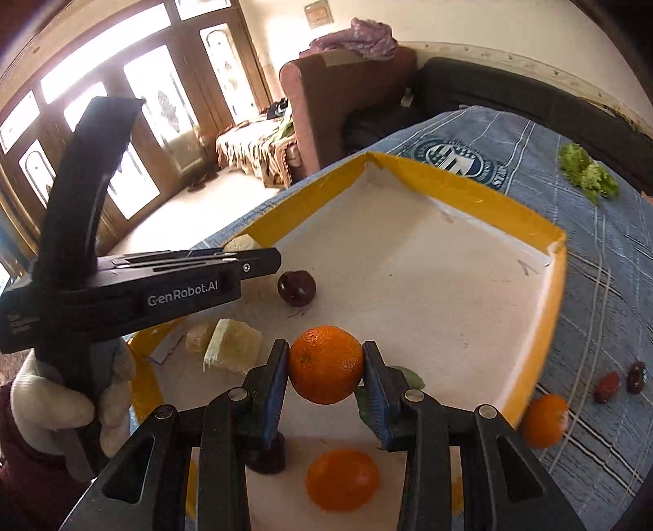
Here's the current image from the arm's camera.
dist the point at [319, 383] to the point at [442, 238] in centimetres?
A string stretched from the point at [319, 383] to the point at [442, 238] would measure 17.0 centimetres.

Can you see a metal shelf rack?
nope

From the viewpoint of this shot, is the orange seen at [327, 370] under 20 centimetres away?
yep

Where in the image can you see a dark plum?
[297, 287]

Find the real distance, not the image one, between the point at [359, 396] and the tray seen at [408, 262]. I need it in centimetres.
The actual distance between the point at [359, 396] and the tray seen at [408, 262] is close to 11.3 centimetres.

